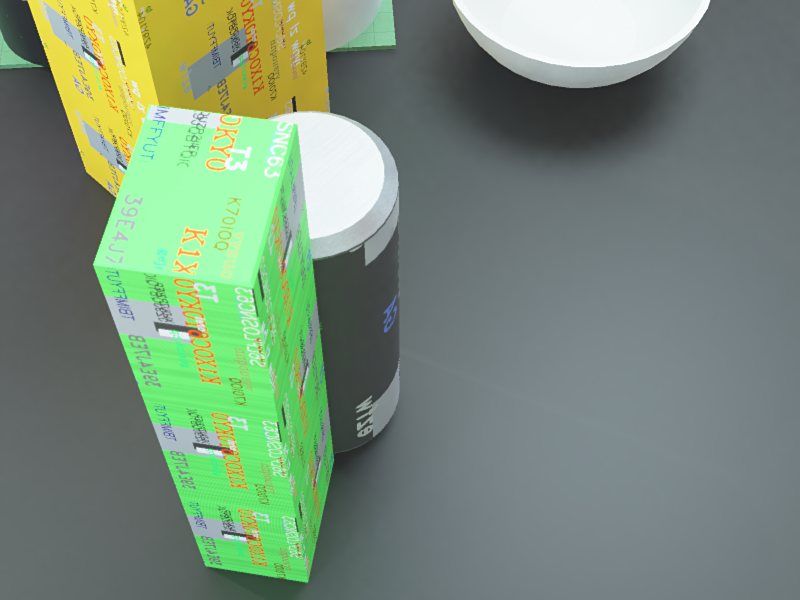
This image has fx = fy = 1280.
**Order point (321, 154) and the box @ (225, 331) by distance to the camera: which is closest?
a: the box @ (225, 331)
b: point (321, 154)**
a

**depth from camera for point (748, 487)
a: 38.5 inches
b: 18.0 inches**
b

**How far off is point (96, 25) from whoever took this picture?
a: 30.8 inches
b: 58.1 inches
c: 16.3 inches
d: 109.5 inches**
c

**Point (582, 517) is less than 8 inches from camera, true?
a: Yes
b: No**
b

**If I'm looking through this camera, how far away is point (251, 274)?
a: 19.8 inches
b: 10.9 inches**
b

